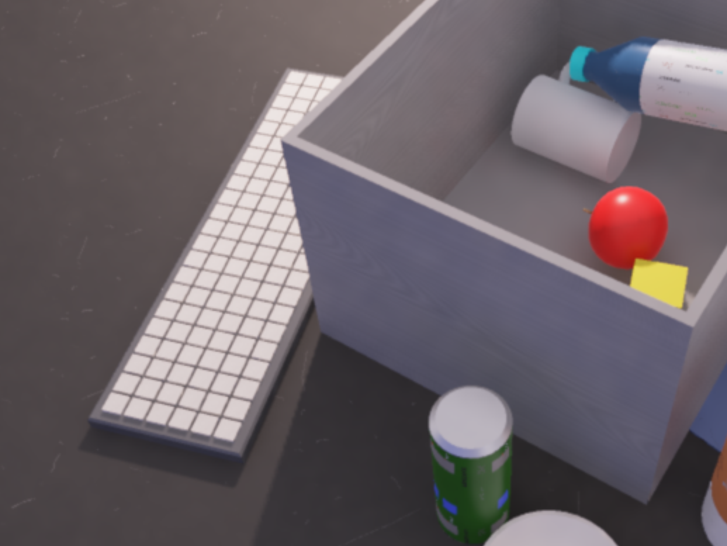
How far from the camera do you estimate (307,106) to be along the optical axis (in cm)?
102.5

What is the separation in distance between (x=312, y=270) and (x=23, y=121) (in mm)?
435

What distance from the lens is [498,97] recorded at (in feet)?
3.133

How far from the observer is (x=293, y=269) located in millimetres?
896

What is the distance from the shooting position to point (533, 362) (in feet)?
2.293

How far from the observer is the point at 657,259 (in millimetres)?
879

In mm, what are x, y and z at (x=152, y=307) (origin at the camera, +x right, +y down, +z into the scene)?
(-177, 29, 884)

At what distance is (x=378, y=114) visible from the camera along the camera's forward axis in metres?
0.781

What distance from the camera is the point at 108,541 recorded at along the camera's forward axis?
766 mm

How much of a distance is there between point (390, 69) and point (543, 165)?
0.252 metres

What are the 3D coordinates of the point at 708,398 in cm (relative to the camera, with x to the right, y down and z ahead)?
(27.0, 9.9, 78.8)

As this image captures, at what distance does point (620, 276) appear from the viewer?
0.871 metres

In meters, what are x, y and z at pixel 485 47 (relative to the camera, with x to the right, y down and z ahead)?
(0.106, -0.196, 0.887)

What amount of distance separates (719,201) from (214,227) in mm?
457

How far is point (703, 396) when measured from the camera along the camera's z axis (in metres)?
0.765
